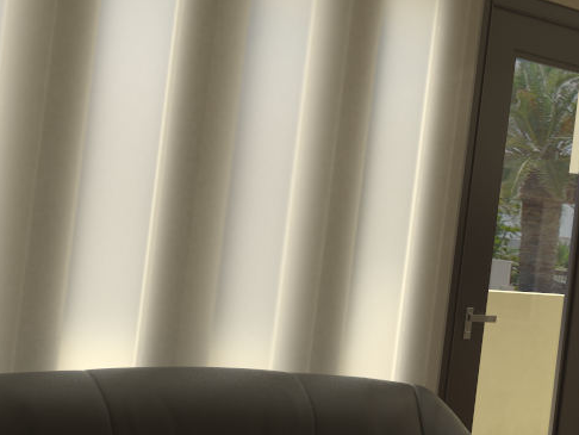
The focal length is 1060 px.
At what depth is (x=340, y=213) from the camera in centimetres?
391

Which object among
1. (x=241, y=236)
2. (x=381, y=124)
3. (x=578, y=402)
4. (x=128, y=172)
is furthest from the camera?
(x=578, y=402)

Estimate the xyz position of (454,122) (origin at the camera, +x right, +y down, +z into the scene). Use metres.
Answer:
(0.66, -0.38, 4.18)

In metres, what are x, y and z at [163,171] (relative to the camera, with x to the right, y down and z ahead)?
(-0.41, -0.15, 3.52)

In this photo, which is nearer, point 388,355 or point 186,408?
point 186,408

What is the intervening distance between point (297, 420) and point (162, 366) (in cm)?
51

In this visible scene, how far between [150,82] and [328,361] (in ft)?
4.05

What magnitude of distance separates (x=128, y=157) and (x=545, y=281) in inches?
81.9

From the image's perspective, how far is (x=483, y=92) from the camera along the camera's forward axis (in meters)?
4.27

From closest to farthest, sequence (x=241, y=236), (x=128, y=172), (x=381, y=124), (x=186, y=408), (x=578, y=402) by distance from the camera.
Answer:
(x=186, y=408) < (x=128, y=172) < (x=241, y=236) < (x=381, y=124) < (x=578, y=402)

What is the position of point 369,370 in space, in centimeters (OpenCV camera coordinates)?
(31, 58, 404)

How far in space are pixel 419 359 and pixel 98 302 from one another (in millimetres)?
1380

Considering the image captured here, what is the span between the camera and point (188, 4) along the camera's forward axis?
11.6 ft

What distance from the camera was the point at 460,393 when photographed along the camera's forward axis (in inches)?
171

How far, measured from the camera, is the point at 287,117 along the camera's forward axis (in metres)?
3.76

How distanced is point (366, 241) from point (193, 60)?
38.3 inches

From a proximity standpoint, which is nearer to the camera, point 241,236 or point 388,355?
point 241,236

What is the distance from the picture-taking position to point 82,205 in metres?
3.38

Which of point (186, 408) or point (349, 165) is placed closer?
point (186, 408)

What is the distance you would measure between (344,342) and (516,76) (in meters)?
1.39

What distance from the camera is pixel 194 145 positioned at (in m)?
3.57

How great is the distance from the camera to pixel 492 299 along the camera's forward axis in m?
4.46

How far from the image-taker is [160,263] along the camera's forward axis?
3537mm
